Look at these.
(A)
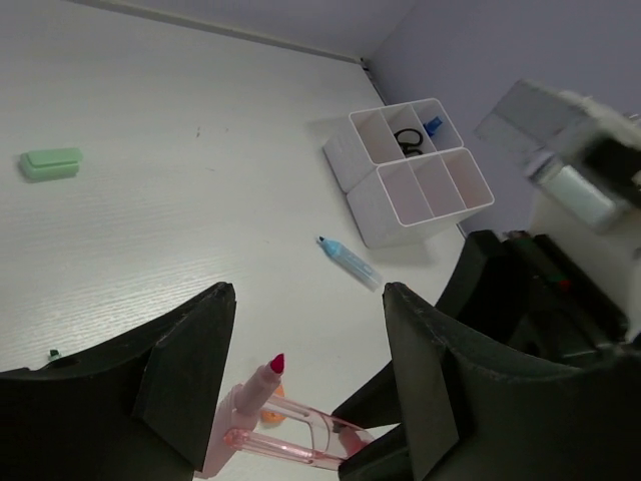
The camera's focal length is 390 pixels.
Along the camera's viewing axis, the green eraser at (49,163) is 13.2in out.
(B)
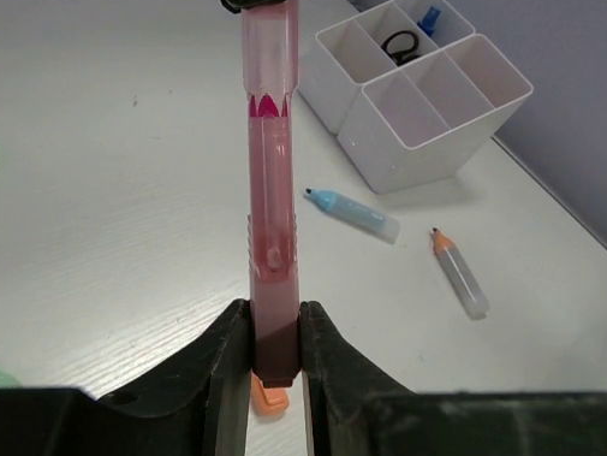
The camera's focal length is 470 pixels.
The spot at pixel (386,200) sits 20.4in from the camera.
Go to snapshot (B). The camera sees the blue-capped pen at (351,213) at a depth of 18.5in.
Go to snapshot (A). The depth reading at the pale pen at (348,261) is 19.9in.
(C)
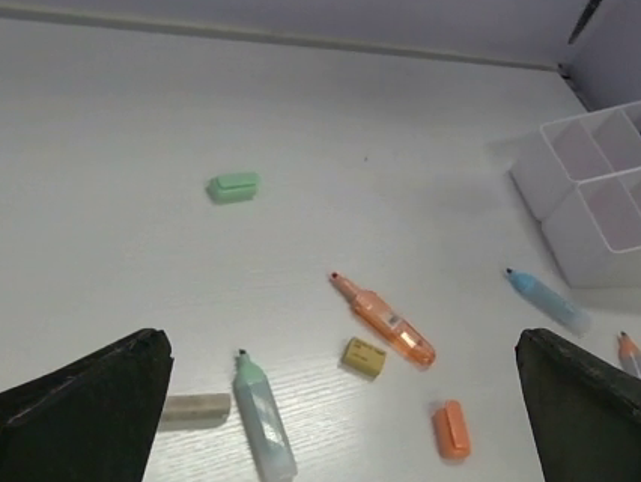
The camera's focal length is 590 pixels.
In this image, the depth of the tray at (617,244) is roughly 24.3in.
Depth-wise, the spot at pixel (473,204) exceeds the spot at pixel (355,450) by 9.1in.
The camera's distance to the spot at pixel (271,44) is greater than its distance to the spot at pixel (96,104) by 6.1in.
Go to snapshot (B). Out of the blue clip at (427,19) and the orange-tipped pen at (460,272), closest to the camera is the orange-tipped pen.
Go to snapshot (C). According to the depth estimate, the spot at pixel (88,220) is 19.1in from the camera.
